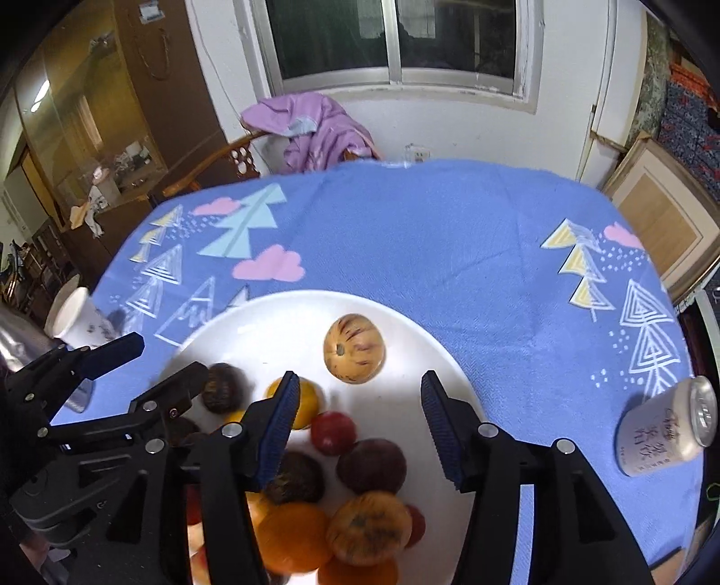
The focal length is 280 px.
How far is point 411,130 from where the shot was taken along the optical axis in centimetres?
95.7

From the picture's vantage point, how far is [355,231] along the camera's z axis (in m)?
0.291

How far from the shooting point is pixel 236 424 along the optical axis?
0.075 metres

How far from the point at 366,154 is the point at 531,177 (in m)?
0.405

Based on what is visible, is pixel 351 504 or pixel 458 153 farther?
pixel 458 153

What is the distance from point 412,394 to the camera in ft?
0.590

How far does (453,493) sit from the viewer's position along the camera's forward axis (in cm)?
13.5

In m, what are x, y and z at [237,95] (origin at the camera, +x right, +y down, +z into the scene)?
(-0.544, -0.930, 0.860)

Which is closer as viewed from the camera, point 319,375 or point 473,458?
point 473,458

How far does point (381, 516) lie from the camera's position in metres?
0.096

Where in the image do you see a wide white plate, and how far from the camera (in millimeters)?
(270, 324), 213 millimeters

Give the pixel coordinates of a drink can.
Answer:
(666,432)

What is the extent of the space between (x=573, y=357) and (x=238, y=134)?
1430mm

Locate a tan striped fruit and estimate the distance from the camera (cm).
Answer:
[354,349], 17.3 cm

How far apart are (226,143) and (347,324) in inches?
52.38

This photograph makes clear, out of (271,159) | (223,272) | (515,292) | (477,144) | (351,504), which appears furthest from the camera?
(271,159)

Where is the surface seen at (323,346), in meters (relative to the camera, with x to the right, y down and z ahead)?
(-0.026, 0.027, 0.189)

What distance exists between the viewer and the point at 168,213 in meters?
0.397

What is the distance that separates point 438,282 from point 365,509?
196 millimetres

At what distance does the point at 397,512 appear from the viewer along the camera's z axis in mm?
98
